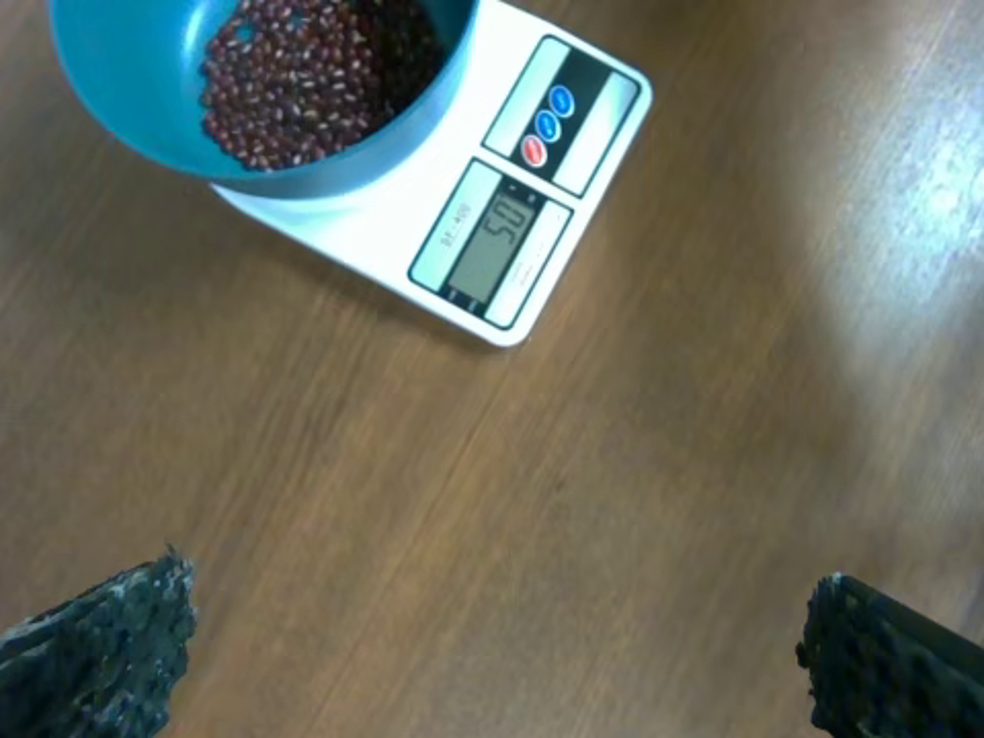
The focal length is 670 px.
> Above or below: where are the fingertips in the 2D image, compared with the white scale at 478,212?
Below.
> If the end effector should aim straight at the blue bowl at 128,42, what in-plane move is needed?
6.3 in to the left and 2.9 in up.
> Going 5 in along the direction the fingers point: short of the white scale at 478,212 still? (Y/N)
Y.
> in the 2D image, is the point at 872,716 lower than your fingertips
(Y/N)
Y.
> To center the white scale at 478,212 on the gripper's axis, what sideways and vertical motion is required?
0.6 in to the left and 0.0 in up.
